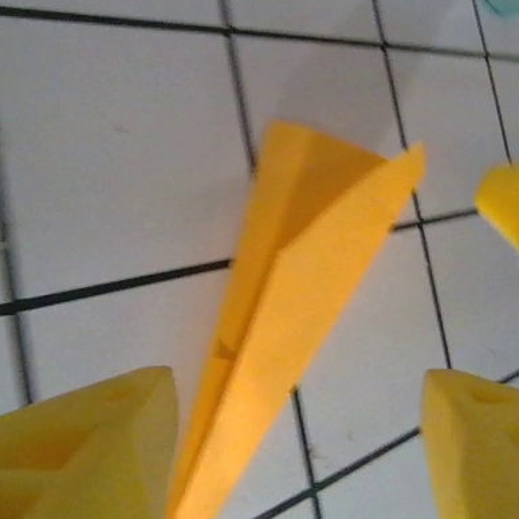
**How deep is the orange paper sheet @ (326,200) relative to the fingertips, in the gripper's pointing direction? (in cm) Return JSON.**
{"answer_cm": 14}

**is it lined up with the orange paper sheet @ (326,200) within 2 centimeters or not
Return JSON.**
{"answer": false}

